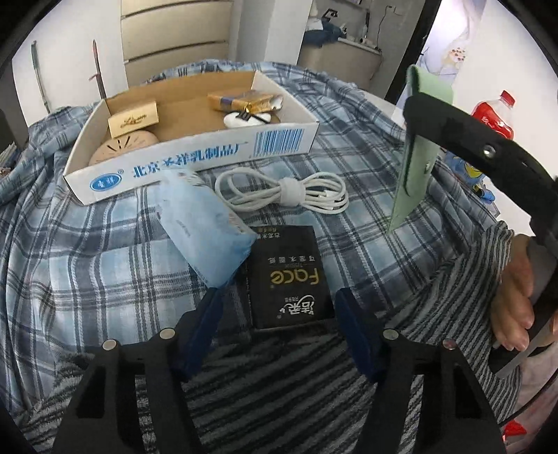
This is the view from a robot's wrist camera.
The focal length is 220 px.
Q: depth from camera for pixel (285, 343)
Answer in a sentence.
A: From where the picture was taken, pixel (285, 343) is about 106 mm away.
Q: Which is at a greater distance from the camera, pixel (436, 232) or pixel (185, 152)? Answer in a sentence.
A: Of pixel (436, 232) and pixel (185, 152), the more distant from the viewpoint is pixel (436, 232).
Q: Looking at this photo, would you say pixel (269, 156) is nearer to the camera than pixel (95, 234)?
A: no
Q: Tell me the distance from the camera to pixel (401, 99). Answer in a sentence.
A: Pixel (401, 99) is at a depth of 1438 mm.
Q: dist pixel (95, 234) to pixel (401, 99)? Answer in a sentence.
A: The estimated distance from pixel (401, 99) to pixel (95, 234) is 2215 mm.
Q: From the camera, how far is pixel (428, 349)? Answer in a sentence.
A: From the lens, pixel (428, 349) is about 61 mm away.
